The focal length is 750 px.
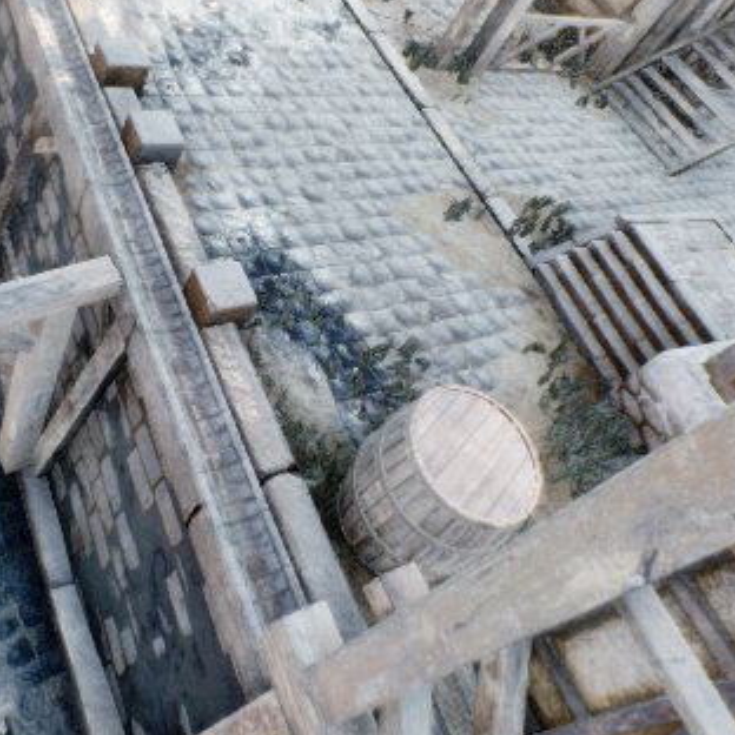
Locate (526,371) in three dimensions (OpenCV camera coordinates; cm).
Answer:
(142, -4, 721)

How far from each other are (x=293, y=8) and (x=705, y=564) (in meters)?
8.02

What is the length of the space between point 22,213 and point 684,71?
938cm

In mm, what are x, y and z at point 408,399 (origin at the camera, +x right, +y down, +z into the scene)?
(304, 200, 6329)

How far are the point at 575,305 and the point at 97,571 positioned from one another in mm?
5197

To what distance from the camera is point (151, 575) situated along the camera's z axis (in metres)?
6.23

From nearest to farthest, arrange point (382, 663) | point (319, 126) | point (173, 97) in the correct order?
point (382, 663)
point (173, 97)
point (319, 126)

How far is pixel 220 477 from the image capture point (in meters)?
5.28

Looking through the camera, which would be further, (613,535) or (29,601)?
(29,601)

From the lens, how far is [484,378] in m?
6.92

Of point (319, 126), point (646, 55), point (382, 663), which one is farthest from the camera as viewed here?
point (646, 55)

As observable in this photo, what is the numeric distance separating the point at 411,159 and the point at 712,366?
11.8 feet

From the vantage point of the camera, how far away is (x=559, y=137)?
9.85 meters

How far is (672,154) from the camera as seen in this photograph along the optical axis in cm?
1096

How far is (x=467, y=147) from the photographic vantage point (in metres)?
8.80

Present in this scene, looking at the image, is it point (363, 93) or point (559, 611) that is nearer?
point (559, 611)

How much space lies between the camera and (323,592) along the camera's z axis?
5074 mm

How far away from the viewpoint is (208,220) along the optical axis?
6.41 meters

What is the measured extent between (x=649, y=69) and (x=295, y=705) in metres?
10.3

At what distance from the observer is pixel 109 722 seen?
266 inches

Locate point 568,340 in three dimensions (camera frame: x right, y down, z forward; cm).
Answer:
(182, -32, 722)

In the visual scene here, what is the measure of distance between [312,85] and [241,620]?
5.70m
